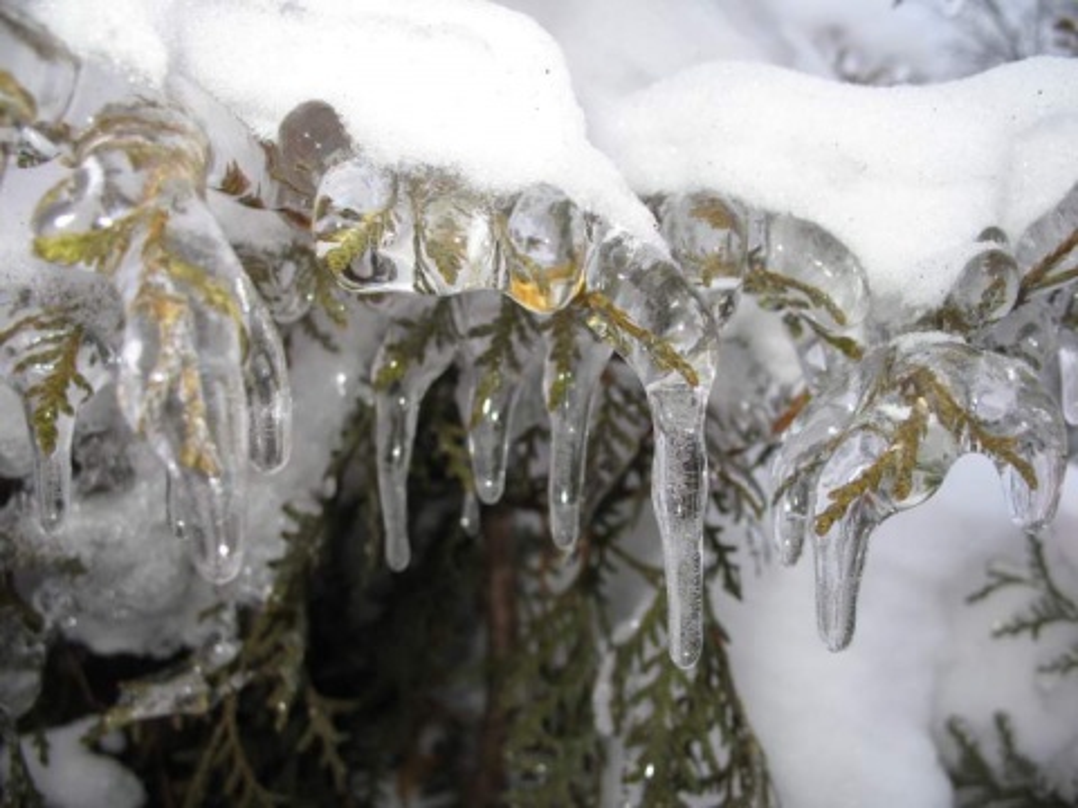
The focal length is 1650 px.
Q: Find the distance between the icicle at (677,405) and the camera. In metres, please.
A: 0.219
Q: The icicle at (677,405) — real length? In metres, please.
A: 0.056
